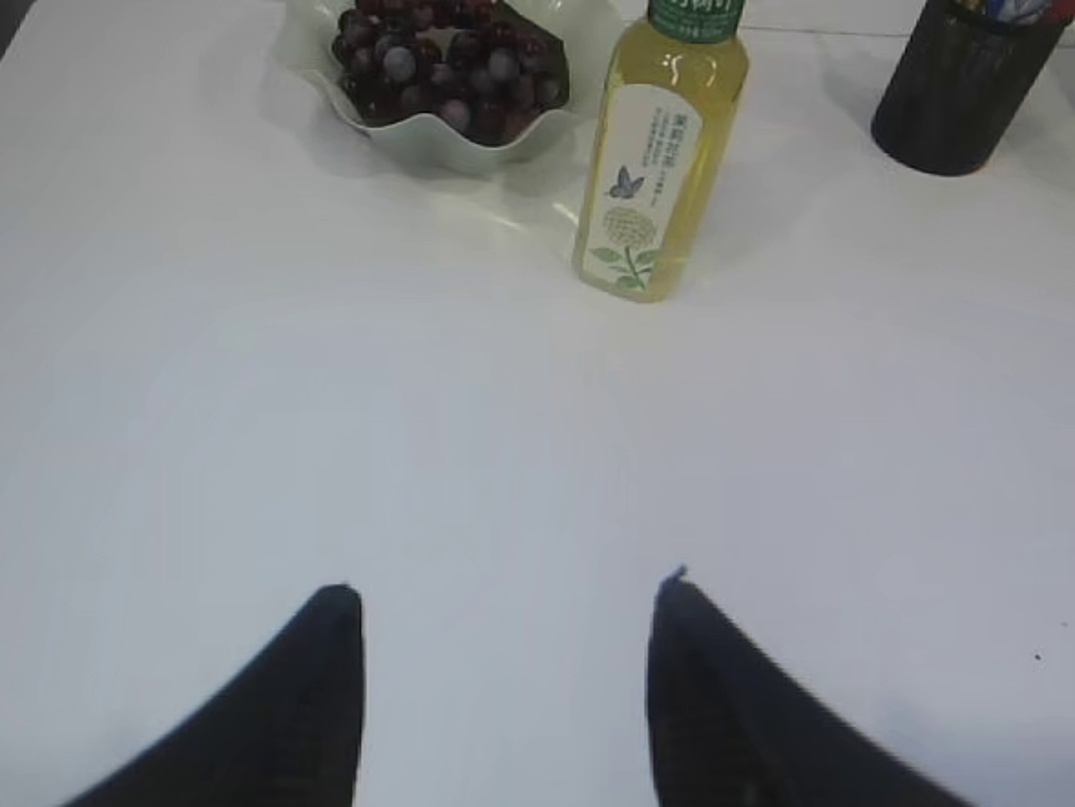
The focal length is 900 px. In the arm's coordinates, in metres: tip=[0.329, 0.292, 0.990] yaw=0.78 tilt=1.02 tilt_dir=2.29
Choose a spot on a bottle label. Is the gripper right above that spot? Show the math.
Bottle label: pixel (656, 126)
Spot straight below the gripper: below the picture
Gap right in the picture ~ 0.077 m
Gap up in the picture ~ 0.284 m
Picture right, in the arm's axes = (cos(yaw), sin(yaw)) = (cos(0.78), sin(0.78)) = (0.711, 0.703)
Picture up, in the arm's axes = (-sin(yaw), cos(yaw)) = (-0.703, 0.711)
Move = gap right * picture right + gap up * picture up = 0.077 * (0.711, 0.703) + 0.284 * (-0.703, 0.711) = (-0.145, 0.256) m
Goal = tip + move = (0.329, 0.292) + (-0.145, 0.256) = (0.184, 0.548) m
Length of the move = sqrt((-0.145)**2 + 0.256**2) = 0.294 m
Lined up (within 0.02 m)? 0.294 >= 0.02, so no
